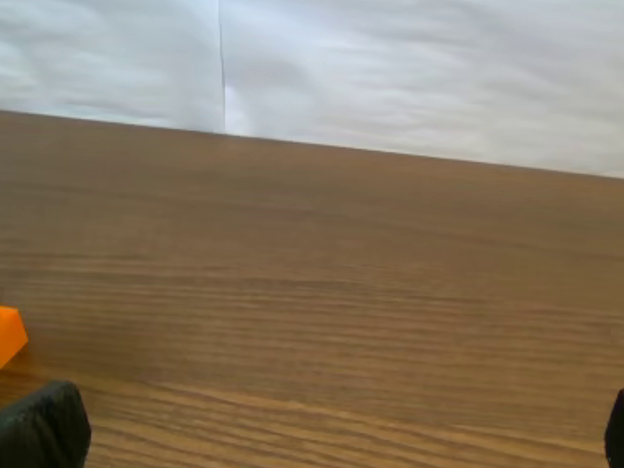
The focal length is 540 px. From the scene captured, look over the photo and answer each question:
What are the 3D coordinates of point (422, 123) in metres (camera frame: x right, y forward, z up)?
(0.124, 0.595, 0.122)

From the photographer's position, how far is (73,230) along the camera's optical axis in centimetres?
46.2

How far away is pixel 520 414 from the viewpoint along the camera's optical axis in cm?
30.6

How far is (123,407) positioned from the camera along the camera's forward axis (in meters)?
0.307

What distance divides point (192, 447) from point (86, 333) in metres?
0.120

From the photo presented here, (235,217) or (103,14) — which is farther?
(103,14)

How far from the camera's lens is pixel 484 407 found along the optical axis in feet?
1.018

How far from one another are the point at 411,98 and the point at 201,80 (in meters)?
0.238

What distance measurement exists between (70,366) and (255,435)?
126 millimetres

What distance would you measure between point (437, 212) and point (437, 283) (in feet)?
0.371

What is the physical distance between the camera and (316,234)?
0.466 metres

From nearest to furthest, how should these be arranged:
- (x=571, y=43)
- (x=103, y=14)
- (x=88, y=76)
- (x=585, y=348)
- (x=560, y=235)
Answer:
(x=585, y=348), (x=560, y=235), (x=571, y=43), (x=103, y=14), (x=88, y=76)

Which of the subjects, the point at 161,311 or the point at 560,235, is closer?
the point at 161,311

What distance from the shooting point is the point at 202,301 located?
1.273ft

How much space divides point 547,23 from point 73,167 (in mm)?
491

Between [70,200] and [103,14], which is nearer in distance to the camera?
[70,200]

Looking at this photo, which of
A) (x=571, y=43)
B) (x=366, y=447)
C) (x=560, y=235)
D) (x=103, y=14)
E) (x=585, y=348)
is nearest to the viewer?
(x=366, y=447)

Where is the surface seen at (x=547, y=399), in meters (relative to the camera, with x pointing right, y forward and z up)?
(0.143, 0.316, -0.101)

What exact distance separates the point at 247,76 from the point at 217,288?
0.300m

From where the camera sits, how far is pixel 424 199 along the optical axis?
0.527m

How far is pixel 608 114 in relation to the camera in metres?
0.549

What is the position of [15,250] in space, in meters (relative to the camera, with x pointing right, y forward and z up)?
(-0.231, 0.437, -0.013)

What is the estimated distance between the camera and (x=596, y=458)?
0.921 ft
